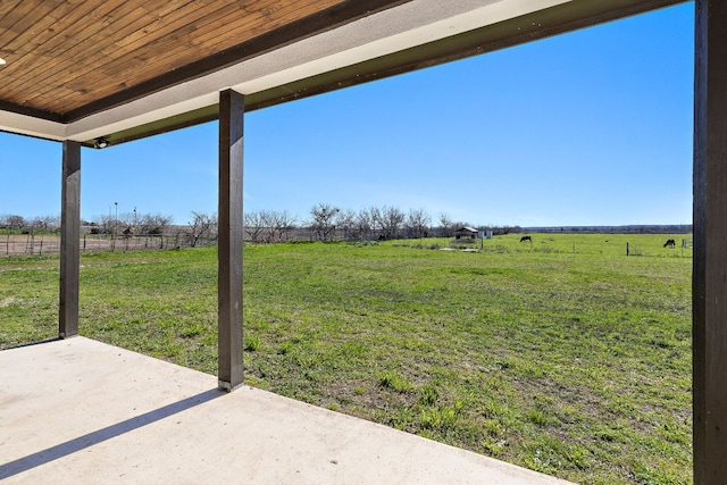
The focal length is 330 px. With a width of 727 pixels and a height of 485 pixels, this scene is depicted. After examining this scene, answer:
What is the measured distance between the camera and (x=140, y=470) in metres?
1.36

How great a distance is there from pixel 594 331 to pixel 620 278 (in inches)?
182

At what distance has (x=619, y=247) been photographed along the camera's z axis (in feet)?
55.1

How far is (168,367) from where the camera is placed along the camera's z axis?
2436 mm

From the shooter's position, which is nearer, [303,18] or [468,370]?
[303,18]

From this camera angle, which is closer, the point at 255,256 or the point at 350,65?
the point at 350,65

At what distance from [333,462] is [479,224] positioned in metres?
27.8

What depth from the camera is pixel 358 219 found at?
22703mm

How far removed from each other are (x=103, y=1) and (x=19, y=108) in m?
2.05

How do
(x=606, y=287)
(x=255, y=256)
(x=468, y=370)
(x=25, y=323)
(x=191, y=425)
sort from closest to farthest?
(x=191, y=425) < (x=468, y=370) < (x=25, y=323) < (x=606, y=287) < (x=255, y=256)

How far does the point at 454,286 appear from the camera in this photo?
6812 millimetres

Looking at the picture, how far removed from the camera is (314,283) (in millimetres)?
7156

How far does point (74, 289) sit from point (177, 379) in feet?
5.61

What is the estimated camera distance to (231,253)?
2.08m

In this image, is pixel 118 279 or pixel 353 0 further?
pixel 118 279

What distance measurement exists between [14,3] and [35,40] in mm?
322

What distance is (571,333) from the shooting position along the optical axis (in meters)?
3.99

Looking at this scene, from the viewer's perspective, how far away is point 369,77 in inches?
72.0

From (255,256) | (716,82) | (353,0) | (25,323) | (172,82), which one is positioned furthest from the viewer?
(255,256)

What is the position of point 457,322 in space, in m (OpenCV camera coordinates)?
(1.24, 1.05, 4.41)

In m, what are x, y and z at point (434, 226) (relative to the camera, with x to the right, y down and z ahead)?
(5.14, -1.15, 24.17)

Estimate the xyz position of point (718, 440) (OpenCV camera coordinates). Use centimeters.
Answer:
(93, 52, 88)

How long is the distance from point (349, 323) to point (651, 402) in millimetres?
2936
